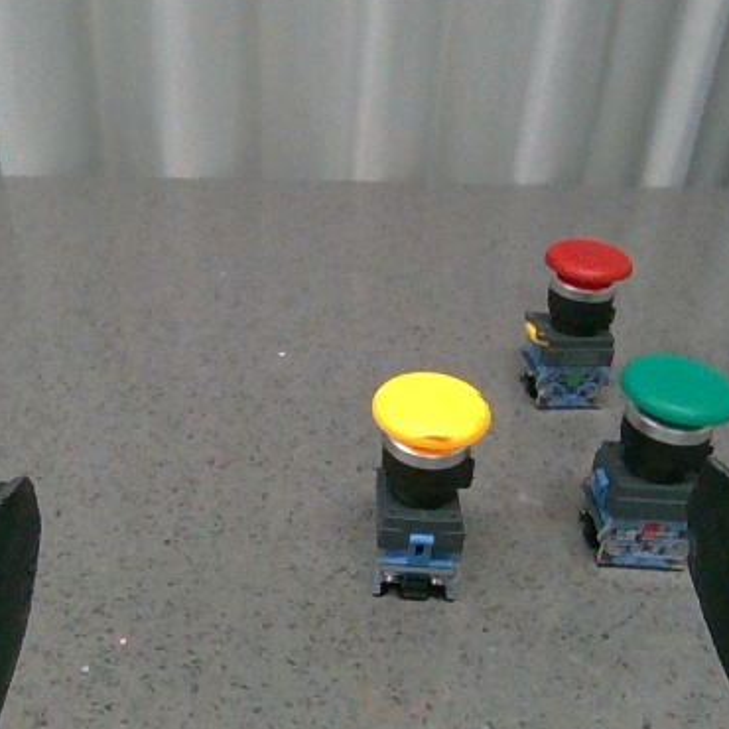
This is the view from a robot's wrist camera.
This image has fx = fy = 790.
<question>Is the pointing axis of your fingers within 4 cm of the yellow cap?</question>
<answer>Nope</answer>
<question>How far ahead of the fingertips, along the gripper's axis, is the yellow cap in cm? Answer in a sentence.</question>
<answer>Projected onto the approach axis, the distance from the fingertips to the yellow cap comes to 13.0 cm.</answer>
